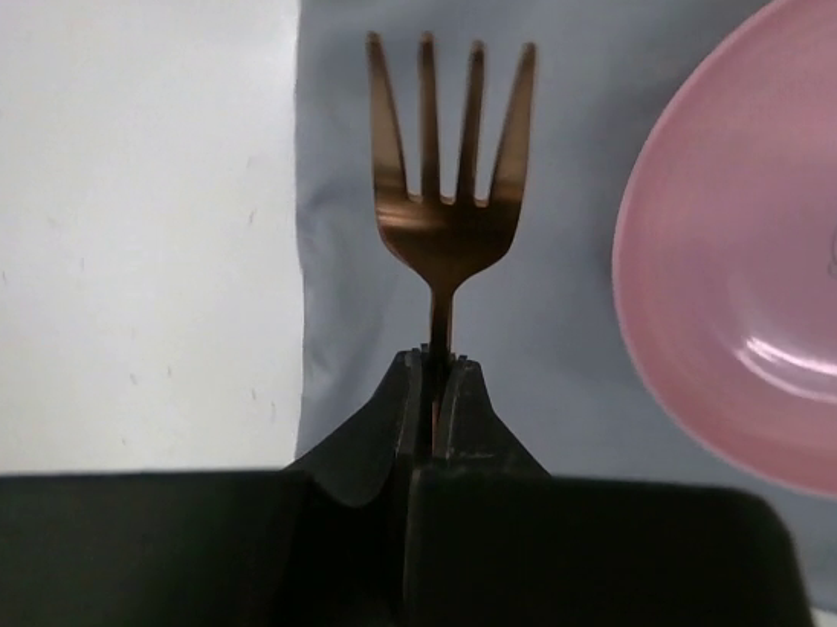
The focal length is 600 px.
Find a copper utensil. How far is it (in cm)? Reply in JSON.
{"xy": [448, 238], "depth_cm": 13.4}
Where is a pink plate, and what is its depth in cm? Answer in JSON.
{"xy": [781, 252], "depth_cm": 22.9}
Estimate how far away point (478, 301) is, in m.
0.267
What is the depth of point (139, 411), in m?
0.345
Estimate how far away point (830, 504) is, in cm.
26.4
